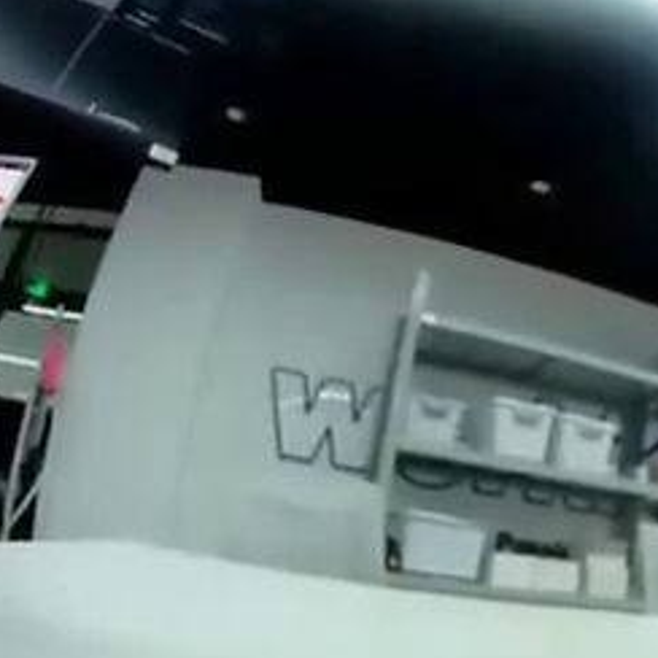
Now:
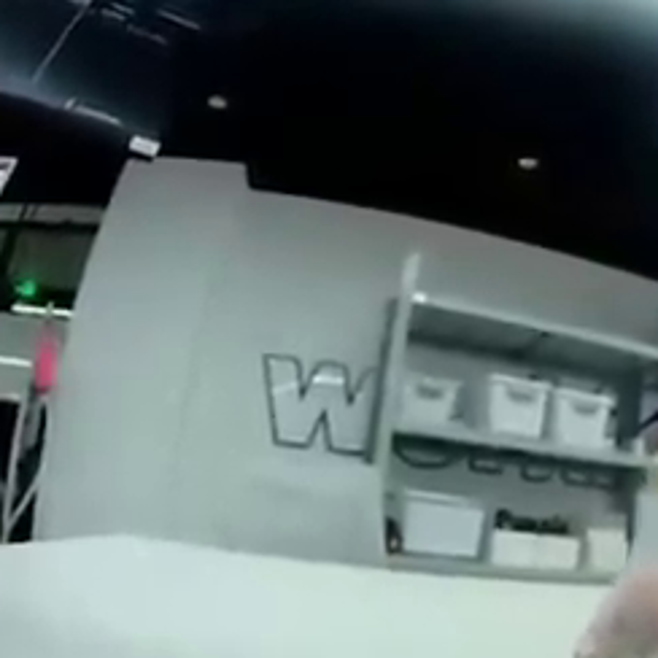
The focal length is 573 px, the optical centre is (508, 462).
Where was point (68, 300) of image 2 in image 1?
[79, 303]
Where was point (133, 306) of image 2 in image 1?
[143, 312]
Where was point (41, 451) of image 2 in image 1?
[45, 452]
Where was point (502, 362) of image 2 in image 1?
[508, 385]
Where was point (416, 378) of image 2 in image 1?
[422, 398]
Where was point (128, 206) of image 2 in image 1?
[141, 213]
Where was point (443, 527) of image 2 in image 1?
[444, 547]
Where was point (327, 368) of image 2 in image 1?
[334, 384]
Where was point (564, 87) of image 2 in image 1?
[579, 112]
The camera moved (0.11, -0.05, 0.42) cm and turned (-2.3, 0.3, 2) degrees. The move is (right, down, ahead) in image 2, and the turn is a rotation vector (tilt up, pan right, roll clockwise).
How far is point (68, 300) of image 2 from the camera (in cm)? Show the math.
Same point in image 1: (79, 303)
Lens distortion: too large to triangulate
Depth ≈ 261.3 cm
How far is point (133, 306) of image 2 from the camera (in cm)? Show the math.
Same point in image 1: (143, 312)
Lens distortion: too large to triangulate
Depth ≈ 235.4 cm
